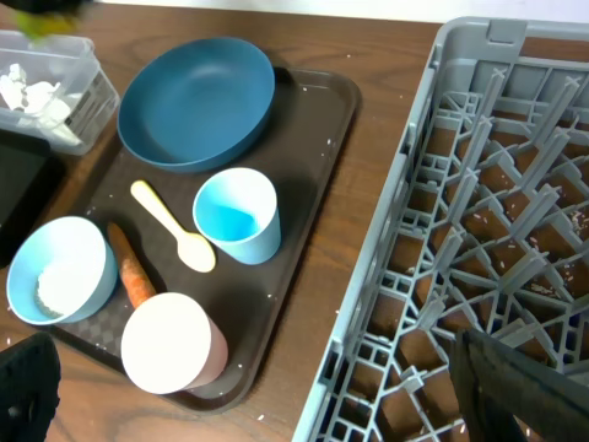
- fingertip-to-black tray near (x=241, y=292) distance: 31.3 centimetres.
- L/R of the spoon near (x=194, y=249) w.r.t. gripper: Left.
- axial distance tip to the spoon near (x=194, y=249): 30.8 centimetres.
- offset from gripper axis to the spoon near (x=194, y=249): Left: 5.9 centimetres, down: 13.9 centimetres.
